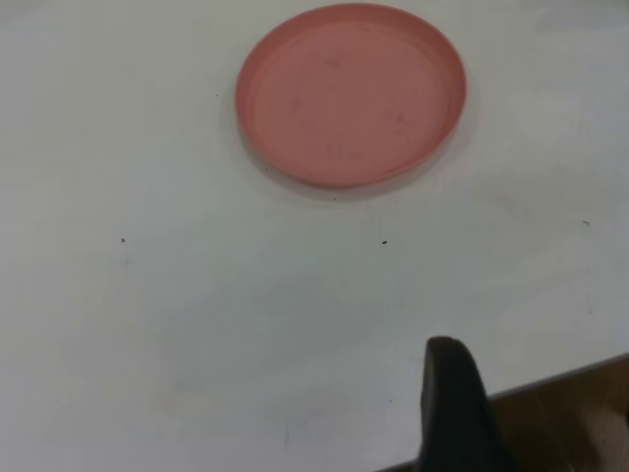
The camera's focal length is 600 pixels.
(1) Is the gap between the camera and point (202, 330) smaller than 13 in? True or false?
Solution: False
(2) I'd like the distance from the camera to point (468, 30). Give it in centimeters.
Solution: 56.5 cm
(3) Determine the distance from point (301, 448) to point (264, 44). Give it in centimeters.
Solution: 35.3 cm
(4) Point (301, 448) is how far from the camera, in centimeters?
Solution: 41.0 cm
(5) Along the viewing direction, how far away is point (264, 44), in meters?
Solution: 0.552 m
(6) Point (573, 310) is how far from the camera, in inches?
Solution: 17.3 in
